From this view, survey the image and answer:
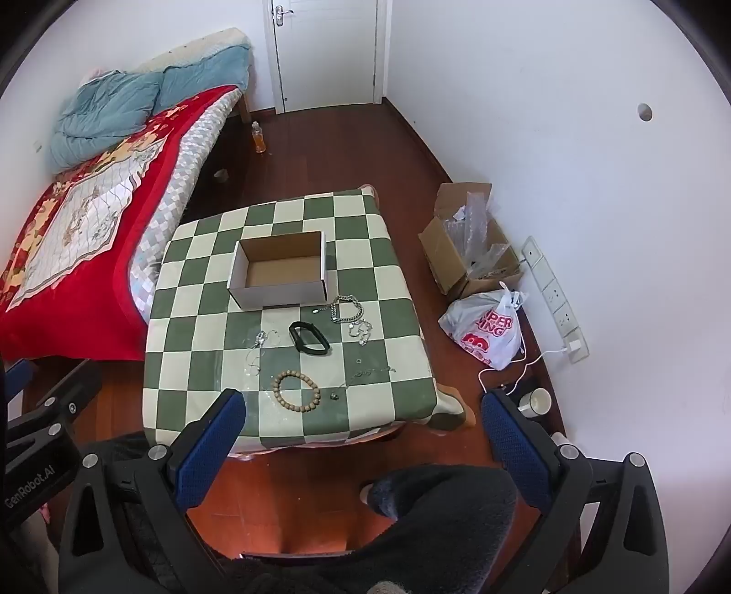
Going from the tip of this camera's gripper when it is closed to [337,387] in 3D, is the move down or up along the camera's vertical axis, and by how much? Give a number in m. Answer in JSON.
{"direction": "down", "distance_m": 0.089}

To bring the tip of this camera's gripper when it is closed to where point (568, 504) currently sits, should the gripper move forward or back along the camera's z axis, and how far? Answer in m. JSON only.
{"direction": "back", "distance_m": 0.088}

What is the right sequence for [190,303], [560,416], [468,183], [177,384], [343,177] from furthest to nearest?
[343,177]
[468,183]
[560,416]
[190,303]
[177,384]

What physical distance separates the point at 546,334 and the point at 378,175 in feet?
3.809

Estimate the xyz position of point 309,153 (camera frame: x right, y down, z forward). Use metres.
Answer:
(-0.336, -0.984, 1.547)

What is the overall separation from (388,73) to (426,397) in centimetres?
246.6

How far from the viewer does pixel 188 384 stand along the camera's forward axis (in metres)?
0.436

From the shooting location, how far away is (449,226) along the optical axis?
104.7cm

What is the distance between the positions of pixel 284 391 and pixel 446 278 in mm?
700

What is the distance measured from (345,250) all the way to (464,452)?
711 millimetres

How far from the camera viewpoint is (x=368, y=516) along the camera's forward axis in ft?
2.225

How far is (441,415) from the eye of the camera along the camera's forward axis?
0.468 m

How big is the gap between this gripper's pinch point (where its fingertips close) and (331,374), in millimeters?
342

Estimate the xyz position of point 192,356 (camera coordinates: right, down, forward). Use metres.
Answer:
(-0.326, 0.087, 0.463)

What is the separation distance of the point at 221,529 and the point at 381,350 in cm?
81.0

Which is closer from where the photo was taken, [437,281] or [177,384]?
[177,384]

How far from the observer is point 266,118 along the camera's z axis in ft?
6.182

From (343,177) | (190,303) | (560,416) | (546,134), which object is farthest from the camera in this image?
(343,177)

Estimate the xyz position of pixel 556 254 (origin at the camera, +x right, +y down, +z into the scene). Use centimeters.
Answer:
(59.5, -17.3, 70.8)

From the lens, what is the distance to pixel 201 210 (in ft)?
4.225

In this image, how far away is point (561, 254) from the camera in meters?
0.685

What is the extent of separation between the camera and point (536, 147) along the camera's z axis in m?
0.655

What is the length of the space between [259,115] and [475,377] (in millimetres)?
2503

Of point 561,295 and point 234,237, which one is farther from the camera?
point 561,295

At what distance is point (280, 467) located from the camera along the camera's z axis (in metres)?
0.741

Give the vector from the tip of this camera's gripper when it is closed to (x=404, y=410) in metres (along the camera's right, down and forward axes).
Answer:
(0.065, 0.125, 0.304)
